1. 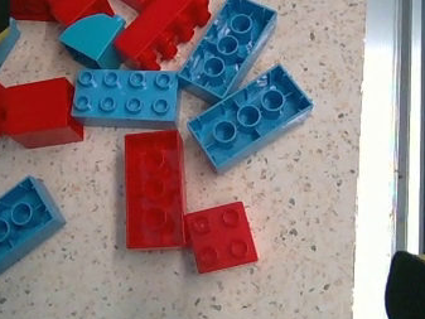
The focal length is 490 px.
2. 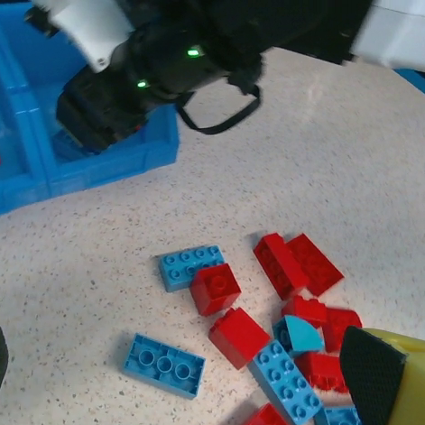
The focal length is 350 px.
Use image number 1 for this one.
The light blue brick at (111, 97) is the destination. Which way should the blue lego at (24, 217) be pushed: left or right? right
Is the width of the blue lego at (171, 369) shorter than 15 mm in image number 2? nope
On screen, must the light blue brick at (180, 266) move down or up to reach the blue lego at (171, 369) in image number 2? down
